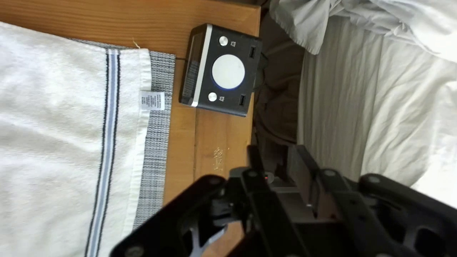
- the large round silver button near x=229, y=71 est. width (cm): 4
